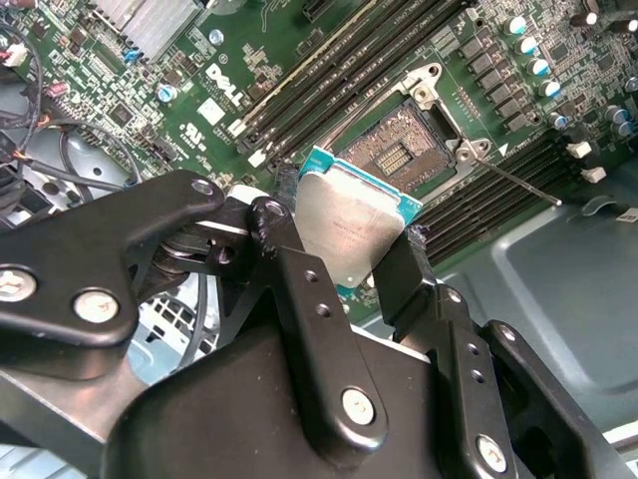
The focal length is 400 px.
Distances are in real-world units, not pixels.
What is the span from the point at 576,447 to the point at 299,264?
2.80 inches

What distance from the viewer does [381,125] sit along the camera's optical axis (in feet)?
0.776

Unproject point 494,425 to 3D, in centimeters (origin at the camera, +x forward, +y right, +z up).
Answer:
(7.5, 3.4, -3.6)

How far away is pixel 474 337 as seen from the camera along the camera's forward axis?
100 millimetres

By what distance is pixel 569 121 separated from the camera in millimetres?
230

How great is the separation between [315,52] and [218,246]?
0.503 feet

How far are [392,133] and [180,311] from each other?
0.600 ft

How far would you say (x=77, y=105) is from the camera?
243mm

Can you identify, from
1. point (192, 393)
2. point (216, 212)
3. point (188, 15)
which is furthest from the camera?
point (188, 15)

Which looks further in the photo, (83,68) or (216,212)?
(83,68)

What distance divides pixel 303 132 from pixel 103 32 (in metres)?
0.127

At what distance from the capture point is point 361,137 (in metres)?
0.241

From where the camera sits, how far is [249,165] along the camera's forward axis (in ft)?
0.840

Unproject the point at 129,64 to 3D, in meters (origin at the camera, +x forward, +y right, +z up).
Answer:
(0.230, -0.111, 0.102)

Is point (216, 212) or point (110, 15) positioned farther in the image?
point (110, 15)

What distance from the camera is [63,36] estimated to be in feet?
0.738

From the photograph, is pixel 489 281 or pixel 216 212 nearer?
pixel 216 212

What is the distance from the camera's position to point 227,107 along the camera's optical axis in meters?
0.239

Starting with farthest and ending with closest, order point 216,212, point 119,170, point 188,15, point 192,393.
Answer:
point 119,170 → point 188,15 → point 216,212 → point 192,393

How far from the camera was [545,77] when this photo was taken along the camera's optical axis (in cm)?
22.0

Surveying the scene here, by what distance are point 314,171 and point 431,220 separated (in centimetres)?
15.1

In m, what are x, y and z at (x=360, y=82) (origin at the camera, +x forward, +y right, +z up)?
(0.225, 0.025, 0.089)
